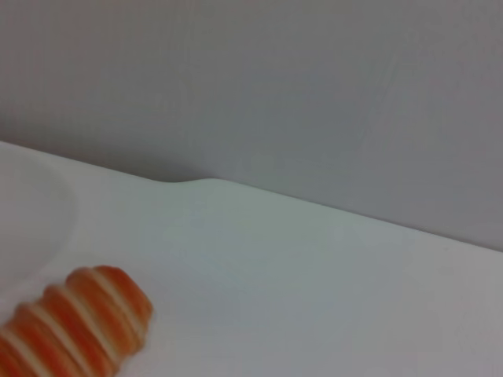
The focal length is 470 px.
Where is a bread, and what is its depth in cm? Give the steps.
Location: (75, 325)
Endpoints: (9, 321), (149, 321)
Size in the image = 149 − 9 = 140 px
Physical size ≈ 7.7 cm
Distance from the camera = focal length × physical size ÷ size in the image = 470 × 7.7 ÷ 140 = 25.9 cm
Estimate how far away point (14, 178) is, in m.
0.366
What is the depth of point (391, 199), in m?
0.429
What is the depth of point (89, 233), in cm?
35.0
